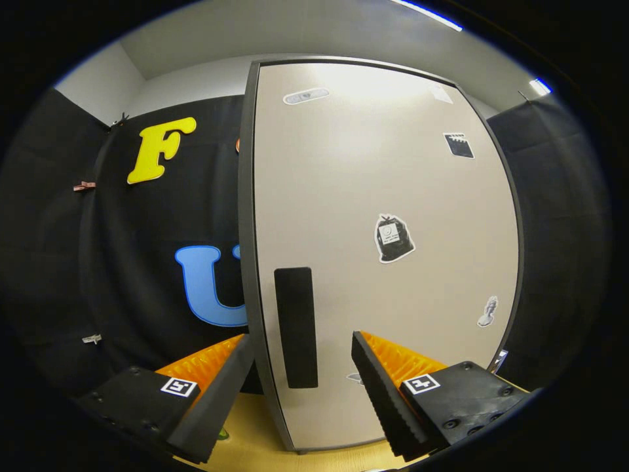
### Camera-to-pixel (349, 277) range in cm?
19.7 centimeters

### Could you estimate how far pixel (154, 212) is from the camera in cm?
57.3 centimeters

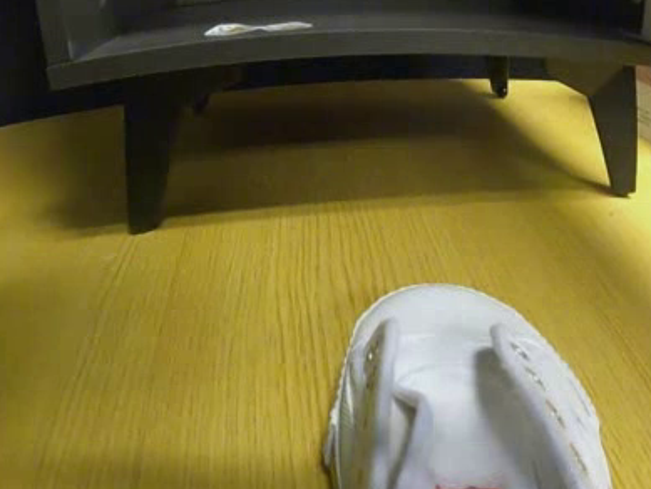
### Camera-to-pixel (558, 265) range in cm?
27.8 centimeters

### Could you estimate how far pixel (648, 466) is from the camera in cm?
16.2 centimeters

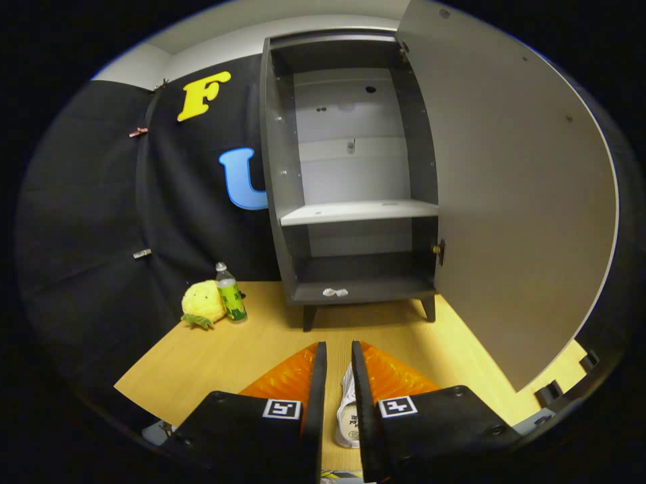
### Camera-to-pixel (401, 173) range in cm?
62.1 centimeters

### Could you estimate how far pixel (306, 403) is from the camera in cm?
6.7 centimeters

